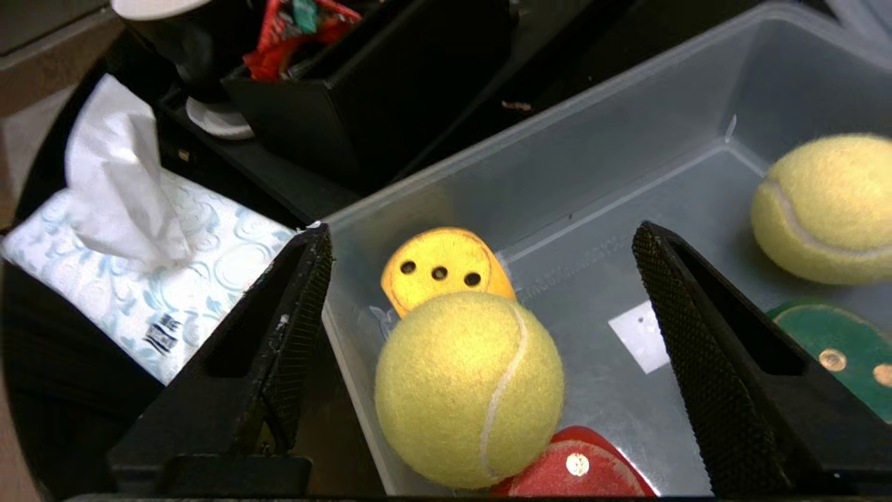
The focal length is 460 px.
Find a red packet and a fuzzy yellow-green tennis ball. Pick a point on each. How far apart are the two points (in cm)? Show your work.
Red packet: pixel (580, 469), depth ~ 17.1 cm
Fuzzy yellow-green tennis ball: pixel (463, 398), depth ~ 14.9 cm
Offset across the image ~ 5.6 cm
Depth offset = 17.1 - 14.9 = 2.2 cm
Total distance = sqrt(offset across the image**2 + depth offset**2) = sqrt(5.6**2 + 2.2**2) = 6.0 cm
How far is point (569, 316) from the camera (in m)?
0.251
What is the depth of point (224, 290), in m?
0.267
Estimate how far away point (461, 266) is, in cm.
22.6
